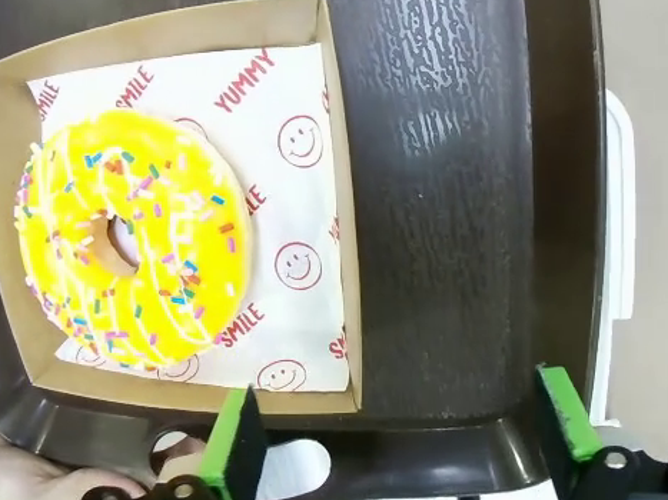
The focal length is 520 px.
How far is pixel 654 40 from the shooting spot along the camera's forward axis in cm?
31.1

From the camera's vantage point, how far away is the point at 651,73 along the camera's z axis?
0.318 metres

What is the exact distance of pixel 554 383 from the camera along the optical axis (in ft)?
0.414

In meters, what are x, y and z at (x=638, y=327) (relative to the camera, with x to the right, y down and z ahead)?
(0.251, 0.067, 0.374)

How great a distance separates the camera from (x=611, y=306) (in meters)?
0.350

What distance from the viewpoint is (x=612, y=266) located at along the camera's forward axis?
34.1 centimetres

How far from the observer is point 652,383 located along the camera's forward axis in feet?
1.266

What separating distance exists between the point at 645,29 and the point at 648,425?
34.6 cm

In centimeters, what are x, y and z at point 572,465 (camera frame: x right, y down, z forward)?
(5.1, 4.8, 9.8)

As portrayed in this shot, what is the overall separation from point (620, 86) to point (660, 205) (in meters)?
0.098

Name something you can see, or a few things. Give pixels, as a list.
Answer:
- yellow donut [129, 243]

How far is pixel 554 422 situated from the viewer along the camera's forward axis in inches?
4.56

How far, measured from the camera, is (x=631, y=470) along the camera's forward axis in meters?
0.086
